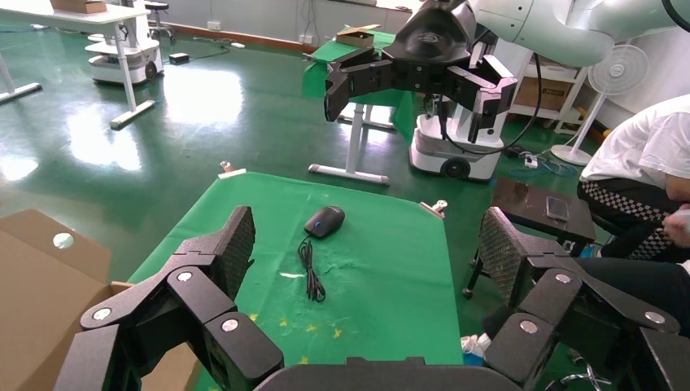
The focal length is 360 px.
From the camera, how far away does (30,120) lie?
8.690 feet

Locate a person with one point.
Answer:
(643, 180)

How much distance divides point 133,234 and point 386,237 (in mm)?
1464

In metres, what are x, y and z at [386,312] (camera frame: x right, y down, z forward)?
(0.074, 0.207, 0.652)

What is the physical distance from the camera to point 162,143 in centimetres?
251.5

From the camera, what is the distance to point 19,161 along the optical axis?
2.172 m

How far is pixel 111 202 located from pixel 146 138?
2.624 ft

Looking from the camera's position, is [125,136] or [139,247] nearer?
[139,247]

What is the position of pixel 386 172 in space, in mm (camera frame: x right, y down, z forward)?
(299, -201, 2591)

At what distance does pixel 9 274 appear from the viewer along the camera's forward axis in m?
0.476

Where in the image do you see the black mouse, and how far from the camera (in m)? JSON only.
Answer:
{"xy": [324, 221], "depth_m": 0.827}

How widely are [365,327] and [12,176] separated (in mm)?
2471

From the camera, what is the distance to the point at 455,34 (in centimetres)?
35.2

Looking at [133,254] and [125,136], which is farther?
[125,136]

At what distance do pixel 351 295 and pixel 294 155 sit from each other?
1.950 m

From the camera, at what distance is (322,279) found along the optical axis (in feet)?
2.312

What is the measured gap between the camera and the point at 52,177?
2072 mm

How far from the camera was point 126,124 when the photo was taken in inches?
107.30

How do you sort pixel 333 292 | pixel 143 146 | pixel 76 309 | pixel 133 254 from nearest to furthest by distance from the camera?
1. pixel 76 309
2. pixel 333 292
3. pixel 133 254
4. pixel 143 146
